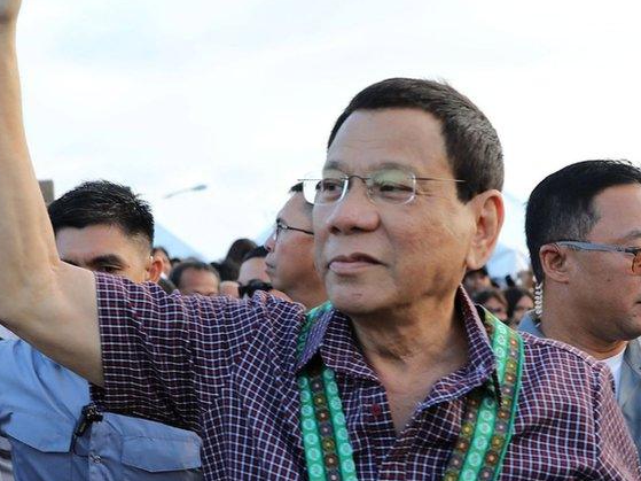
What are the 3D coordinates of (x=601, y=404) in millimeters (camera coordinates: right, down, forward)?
(564, 329, 2346)

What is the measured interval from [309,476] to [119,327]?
45cm

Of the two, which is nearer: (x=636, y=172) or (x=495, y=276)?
(x=636, y=172)

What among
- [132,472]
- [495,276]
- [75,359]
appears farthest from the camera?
[495,276]

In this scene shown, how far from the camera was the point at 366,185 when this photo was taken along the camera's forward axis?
7.50 ft

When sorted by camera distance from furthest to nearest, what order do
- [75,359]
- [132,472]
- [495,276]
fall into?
[495,276] > [132,472] > [75,359]

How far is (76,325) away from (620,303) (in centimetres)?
222

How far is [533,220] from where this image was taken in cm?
419

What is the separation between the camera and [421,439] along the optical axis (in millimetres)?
2198

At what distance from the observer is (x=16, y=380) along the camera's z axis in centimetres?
362

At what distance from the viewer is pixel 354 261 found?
7.40ft

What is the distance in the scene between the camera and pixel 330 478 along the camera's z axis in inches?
84.9

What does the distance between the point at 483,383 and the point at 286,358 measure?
1.28 feet

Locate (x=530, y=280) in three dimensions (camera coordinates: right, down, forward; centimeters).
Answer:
(267, 51, 1486)

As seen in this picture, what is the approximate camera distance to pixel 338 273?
2259 millimetres

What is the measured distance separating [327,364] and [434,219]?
352 mm

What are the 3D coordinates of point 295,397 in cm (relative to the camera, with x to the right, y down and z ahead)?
(-5, 31, 226)

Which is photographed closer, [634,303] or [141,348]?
[141,348]

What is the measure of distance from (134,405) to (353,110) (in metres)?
0.74

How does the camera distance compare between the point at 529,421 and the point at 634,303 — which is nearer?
the point at 529,421

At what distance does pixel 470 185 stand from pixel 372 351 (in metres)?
0.40

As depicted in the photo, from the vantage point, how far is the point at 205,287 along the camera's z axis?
9.47 m

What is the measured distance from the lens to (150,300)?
2.24 metres
